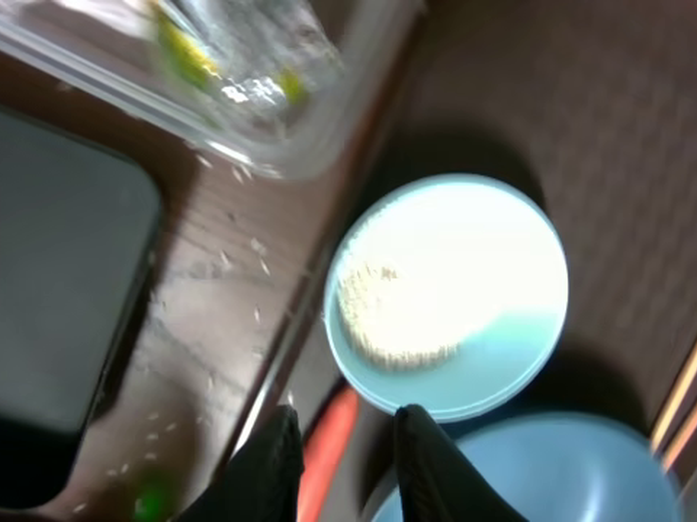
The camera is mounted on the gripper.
- are your jaws left of the bowl at pixel (568, 464)? Write 1 for yes and 0 for no.
- 1
- Seen from the wrist camera, is moving the light-blue cup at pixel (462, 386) toward the bowl at pixel (568, 464) a move to the right or to the left?
- Right
- Quick one: down or up in the image to get the gripper clear of the bowl at pixel (568, 464)?
- Up
- Is it true that advancing the gripper 0.28 metres would make its fingertips overshoot the bowl at pixel (568, 464)? Write 1 for yes and 0 for no.
- 1
